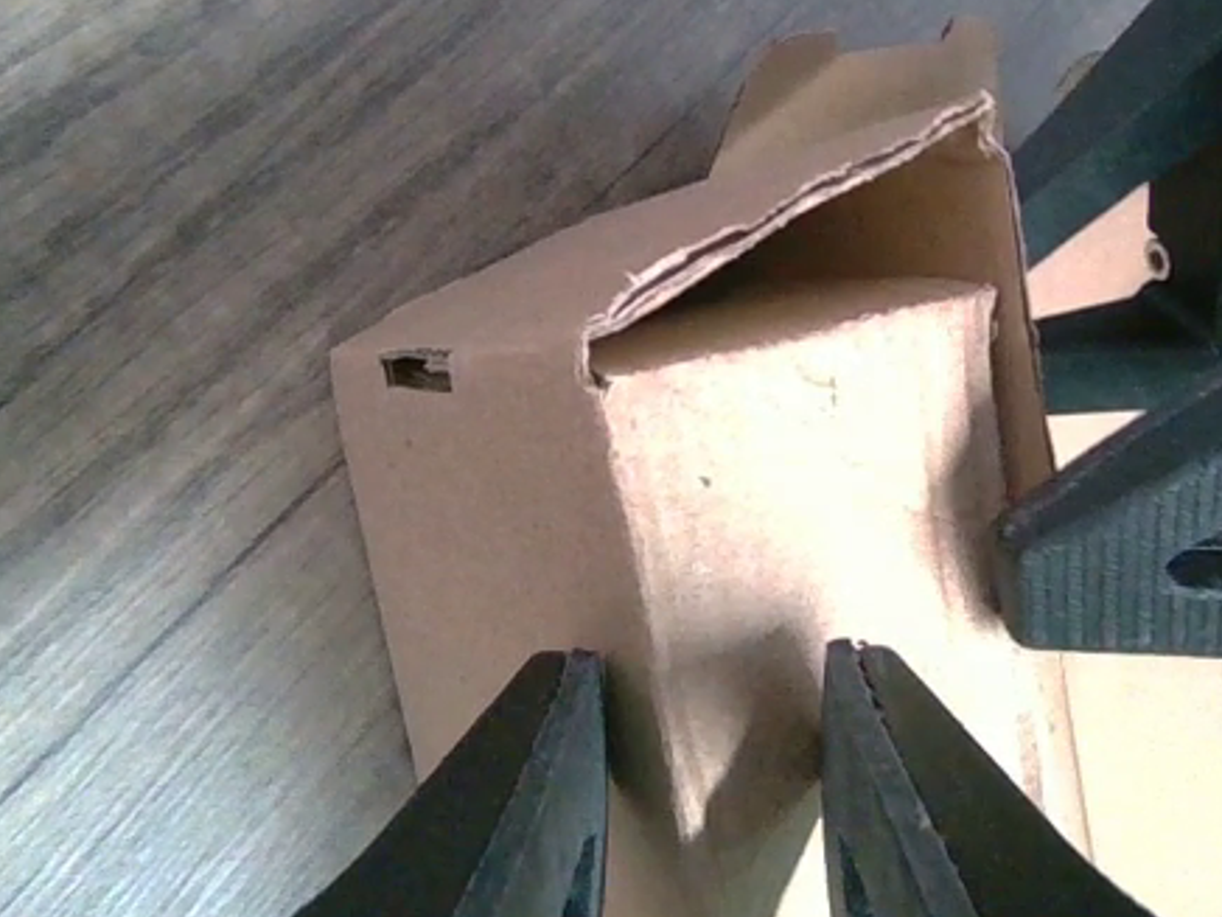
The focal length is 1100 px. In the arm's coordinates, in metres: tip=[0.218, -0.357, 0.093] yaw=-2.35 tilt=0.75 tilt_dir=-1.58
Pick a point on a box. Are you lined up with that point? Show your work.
Box: pixel (716, 430)
Spot straight below the gripper: (713, 712)
Gap right in the picture ≈ -0.002 m
Gap up in the picture ≈ 0.025 m
Picture right, in the arm's axes = (cos(yaw), sin(yaw)) = (cos(-2.35), sin(-2.35)) = (-0.703, -0.711)
Picture up, in the arm's axes = (-sin(yaw), cos(yaw)) = (0.711, -0.703)
Move = gap right * picture right + gap up * picture up = -0.002 * (-0.703, -0.711) + 0.025 * (0.711, -0.703) = (0.019, -0.016) m
Target = tip + move = (0.218, -0.357) + (0.019, -0.016) = (0.237, -0.373) m
Distance to move = sqrt(0.019^2 + (-0.016)^2) = 0.025 m
Lined up (within 0.02 m)? 0.025 >= 0.02, so no
